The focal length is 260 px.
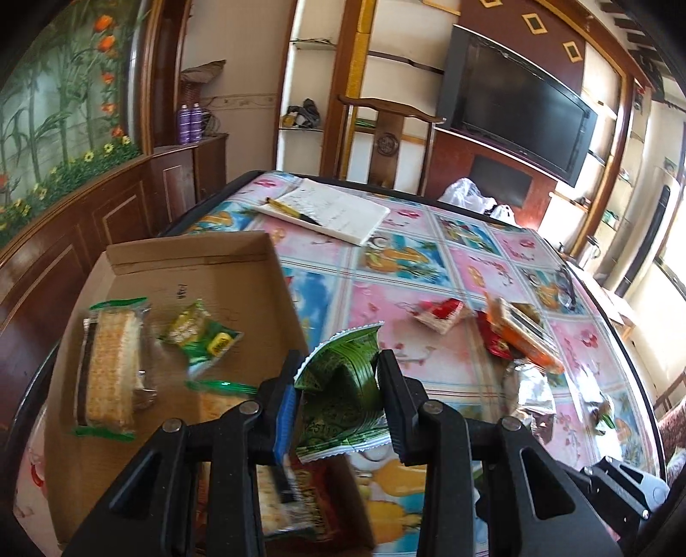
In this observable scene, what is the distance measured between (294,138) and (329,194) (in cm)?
108.0

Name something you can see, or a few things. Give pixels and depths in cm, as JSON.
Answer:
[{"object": "dark green snack packet", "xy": [339, 386], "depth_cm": 10.0}, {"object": "cardboard box", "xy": [180, 266], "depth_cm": 25.8}, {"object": "small yellow-green packet", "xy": [202, 339], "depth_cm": 17.6}, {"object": "table", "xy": [429, 377], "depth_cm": 21.5}, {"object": "red-printed pack", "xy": [319, 501], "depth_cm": 11.2}]

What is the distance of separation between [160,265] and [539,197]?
2188 millimetres

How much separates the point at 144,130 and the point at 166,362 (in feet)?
4.107

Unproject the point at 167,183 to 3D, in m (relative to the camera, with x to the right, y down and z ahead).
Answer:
(-0.879, -0.530, 1.044)

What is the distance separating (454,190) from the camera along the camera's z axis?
4.394ft

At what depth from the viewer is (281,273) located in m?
0.231

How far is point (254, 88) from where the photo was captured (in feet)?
3.856

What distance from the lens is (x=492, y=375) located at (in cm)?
22.0

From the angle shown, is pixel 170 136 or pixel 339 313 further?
pixel 170 136

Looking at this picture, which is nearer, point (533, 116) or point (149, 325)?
point (149, 325)

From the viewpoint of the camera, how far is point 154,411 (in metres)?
0.140

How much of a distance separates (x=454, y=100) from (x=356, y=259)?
1345mm

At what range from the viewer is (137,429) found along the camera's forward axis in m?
0.125

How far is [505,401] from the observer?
19.5cm

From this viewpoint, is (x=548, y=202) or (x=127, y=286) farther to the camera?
(x=548, y=202)

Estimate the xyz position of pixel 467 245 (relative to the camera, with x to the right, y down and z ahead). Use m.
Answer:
(0.234, -0.080, 0.444)

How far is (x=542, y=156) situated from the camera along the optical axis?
1178 mm
